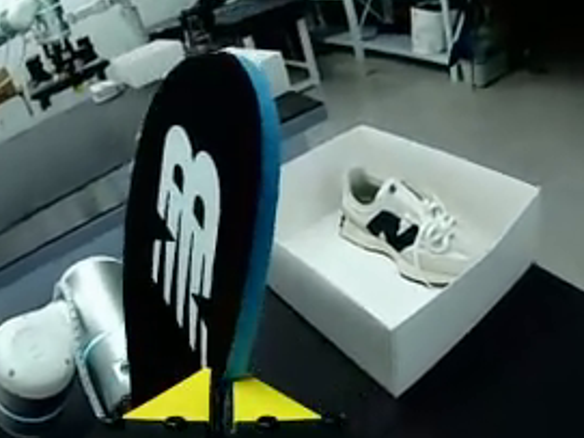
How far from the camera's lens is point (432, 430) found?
472 millimetres

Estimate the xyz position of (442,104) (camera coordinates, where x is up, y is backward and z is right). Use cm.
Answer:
(75.7, -289.4, 104.1)

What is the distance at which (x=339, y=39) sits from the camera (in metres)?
4.252

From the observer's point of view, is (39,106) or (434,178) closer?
(434,178)

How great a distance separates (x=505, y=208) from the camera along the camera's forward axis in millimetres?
596

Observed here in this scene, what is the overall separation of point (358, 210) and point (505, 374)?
34.7 cm

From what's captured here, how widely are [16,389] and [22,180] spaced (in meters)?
1.314

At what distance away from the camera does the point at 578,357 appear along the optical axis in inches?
19.09

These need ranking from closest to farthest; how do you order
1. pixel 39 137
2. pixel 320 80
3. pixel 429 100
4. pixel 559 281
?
pixel 559 281 → pixel 39 137 → pixel 429 100 → pixel 320 80

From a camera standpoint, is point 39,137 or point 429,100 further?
point 429,100

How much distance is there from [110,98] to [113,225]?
47.73 inches

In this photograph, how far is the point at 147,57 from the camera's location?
216.2 centimetres

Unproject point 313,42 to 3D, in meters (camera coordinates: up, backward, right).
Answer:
(1.893, -4.626, 0.272)

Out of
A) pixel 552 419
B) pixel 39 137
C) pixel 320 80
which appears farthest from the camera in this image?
pixel 320 80

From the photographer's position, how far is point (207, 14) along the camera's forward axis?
11.536 ft

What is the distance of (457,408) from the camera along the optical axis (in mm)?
486

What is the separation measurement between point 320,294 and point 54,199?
3.376ft

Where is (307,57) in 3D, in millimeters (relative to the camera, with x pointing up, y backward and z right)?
(1364, -3676, 154)

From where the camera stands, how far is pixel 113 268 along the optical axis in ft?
1.678

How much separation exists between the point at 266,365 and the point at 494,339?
1.034ft

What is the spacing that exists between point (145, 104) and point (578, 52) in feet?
11.581

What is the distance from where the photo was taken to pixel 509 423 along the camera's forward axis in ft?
1.469

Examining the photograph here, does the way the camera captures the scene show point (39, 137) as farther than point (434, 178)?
Yes
